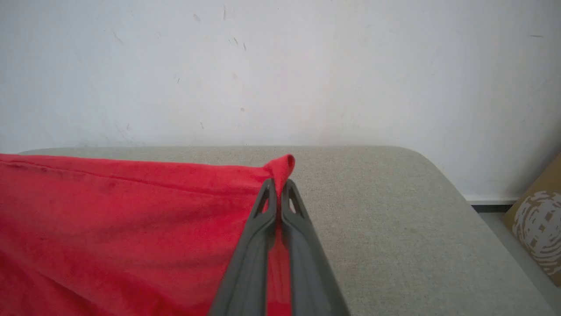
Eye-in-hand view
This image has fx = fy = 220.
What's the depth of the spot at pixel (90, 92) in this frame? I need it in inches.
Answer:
22.6in
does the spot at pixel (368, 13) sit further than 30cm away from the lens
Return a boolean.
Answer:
True
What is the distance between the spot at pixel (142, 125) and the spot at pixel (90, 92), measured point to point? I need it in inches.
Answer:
6.0in
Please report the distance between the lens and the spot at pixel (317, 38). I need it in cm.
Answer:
47.5cm
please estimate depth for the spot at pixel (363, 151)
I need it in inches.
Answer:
19.2in
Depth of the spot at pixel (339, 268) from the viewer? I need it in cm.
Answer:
25.9cm
